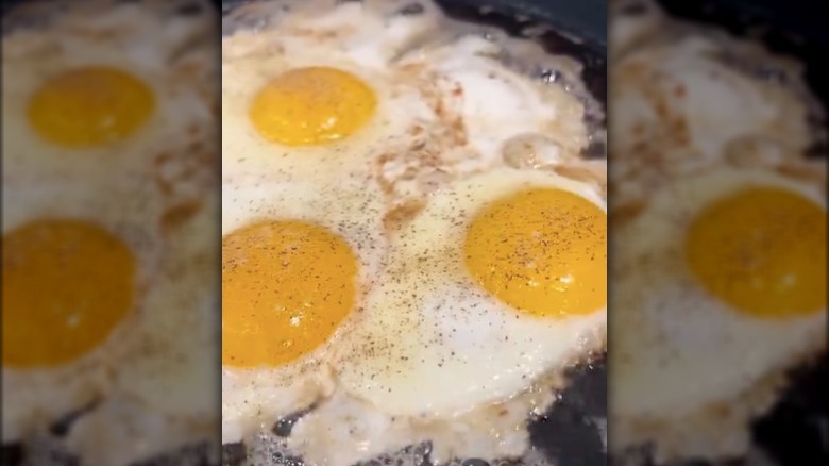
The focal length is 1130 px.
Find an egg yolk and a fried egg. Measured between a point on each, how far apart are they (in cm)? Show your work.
Egg yolk: at (283, 292), depth ≈ 27.7 cm
Fried egg: at (477, 303), depth ≈ 28.9 cm
Gap across the image ≈ 4.8 cm
Depth gap = 28.9 - 27.7 = 1.2 cm
Distance = sqrt(gap across the image^2 + depth gap^2) = sqrt(4.8^2 + 1.2^2) = 4.9 cm
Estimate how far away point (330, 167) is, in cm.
31.5
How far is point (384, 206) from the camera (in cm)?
30.6
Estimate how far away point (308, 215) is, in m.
0.302
